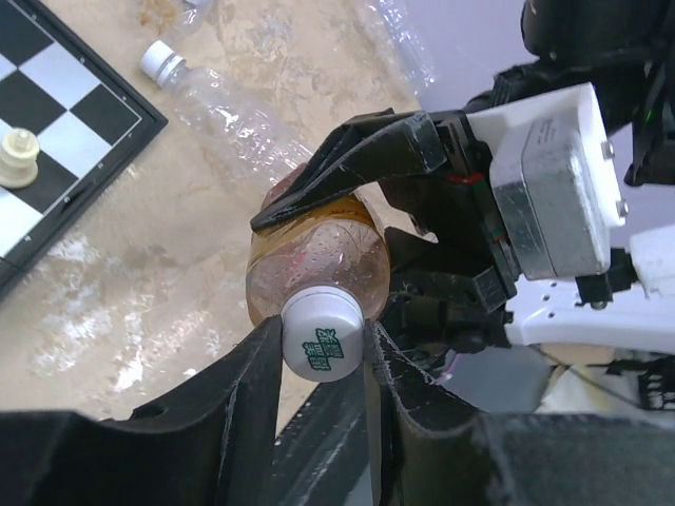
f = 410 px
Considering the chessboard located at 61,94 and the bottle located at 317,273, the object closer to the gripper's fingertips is the bottle.
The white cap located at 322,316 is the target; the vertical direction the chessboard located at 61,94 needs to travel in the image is down.
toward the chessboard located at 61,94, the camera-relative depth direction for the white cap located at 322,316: farther
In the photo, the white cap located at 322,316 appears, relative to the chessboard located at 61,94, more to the right.
